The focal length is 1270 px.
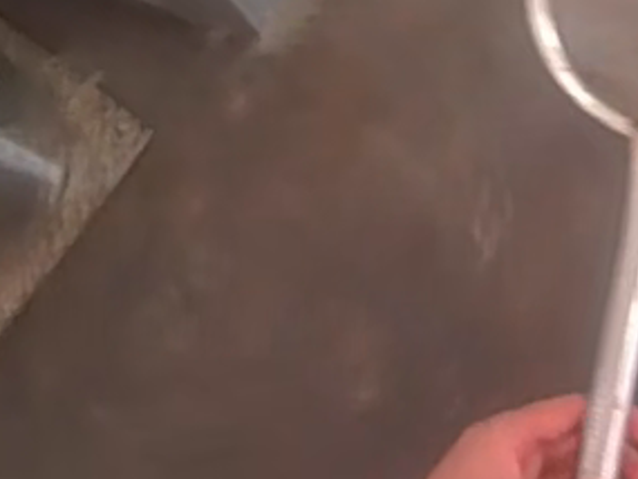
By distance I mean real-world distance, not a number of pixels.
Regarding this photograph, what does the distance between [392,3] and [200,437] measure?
651 mm

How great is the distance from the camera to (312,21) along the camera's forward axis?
1.757 metres

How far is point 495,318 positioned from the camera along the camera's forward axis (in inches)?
65.05

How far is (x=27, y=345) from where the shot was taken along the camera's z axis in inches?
71.43

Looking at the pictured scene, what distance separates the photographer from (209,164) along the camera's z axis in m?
1.822

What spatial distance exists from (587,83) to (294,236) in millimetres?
1042

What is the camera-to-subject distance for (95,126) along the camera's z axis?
1.796 meters

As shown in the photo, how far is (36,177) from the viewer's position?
176.3cm

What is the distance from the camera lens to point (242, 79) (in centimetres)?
178.1

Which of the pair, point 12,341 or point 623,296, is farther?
point 12,341

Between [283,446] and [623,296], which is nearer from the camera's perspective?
[623,296]

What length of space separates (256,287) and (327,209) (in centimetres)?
14.5

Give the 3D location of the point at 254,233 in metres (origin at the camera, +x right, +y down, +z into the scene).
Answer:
(-0.085, -0.007, 1.693)

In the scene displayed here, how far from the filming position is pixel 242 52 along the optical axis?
1768 millimetres

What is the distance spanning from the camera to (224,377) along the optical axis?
1701 millimetres

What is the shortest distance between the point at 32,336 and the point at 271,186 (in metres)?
0.414

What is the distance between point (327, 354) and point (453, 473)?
1035 mm

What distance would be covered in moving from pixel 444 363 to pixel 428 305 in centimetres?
7.9

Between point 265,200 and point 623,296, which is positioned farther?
point 265,200

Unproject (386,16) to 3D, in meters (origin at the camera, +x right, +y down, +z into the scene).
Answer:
(0.094, -0.309, 1.773)

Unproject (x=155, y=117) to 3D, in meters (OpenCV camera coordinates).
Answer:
(-0.229, -0.172, 1.837)
